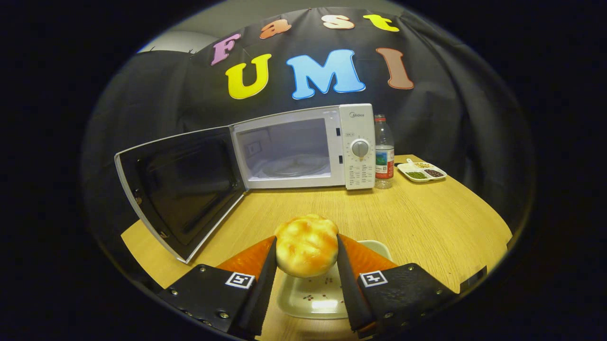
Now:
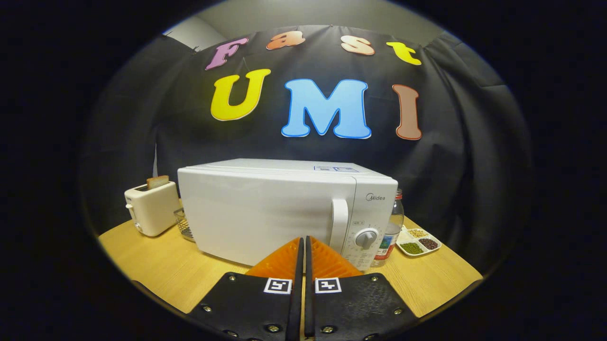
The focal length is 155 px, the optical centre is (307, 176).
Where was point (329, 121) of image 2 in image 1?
[328, 82]
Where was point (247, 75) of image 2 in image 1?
[252, 61]
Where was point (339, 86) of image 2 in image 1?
[331, 56]
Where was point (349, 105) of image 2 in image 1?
[342, 68]
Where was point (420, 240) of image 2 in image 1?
[425, 170]
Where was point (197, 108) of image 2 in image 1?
[215, 95]
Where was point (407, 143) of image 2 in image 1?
[401, 92]
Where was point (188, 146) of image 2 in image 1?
[216, 125]
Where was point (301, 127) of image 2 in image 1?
[307, 90]
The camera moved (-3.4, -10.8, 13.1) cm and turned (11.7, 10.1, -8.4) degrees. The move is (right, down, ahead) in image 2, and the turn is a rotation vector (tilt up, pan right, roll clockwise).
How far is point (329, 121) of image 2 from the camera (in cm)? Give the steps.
Same point in image 1: (328, 82)
Lens distortion: too large to triangulate
Estimated depth ≈ 54.0 cm
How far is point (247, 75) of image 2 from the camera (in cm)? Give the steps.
Same point in image 1: (252, 61)
Lens distortion: too large to triangulate
Estimated depth ≈ 54.0 cm
